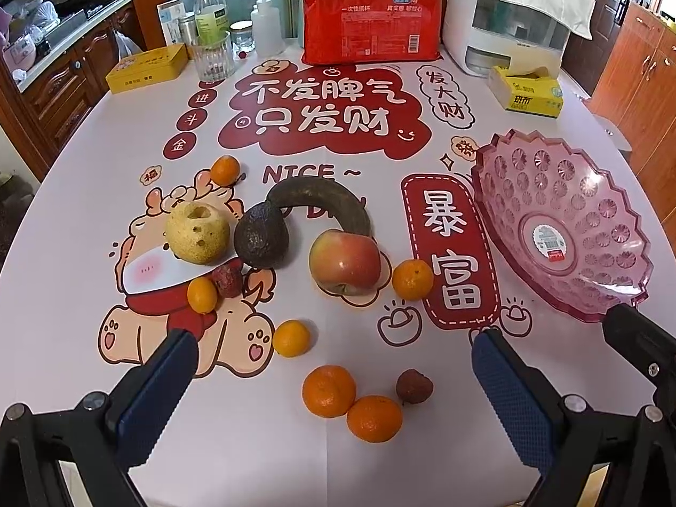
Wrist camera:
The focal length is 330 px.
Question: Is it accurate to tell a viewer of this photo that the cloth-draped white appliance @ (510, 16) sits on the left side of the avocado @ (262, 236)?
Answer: no

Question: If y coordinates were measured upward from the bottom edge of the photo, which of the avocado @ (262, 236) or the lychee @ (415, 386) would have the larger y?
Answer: the avocado

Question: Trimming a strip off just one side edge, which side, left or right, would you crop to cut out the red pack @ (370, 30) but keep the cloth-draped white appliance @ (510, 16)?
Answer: left

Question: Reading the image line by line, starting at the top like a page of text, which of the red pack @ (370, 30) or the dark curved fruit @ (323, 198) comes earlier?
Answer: the red pack

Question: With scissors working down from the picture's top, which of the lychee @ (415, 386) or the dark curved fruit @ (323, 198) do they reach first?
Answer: the dark curved fruit

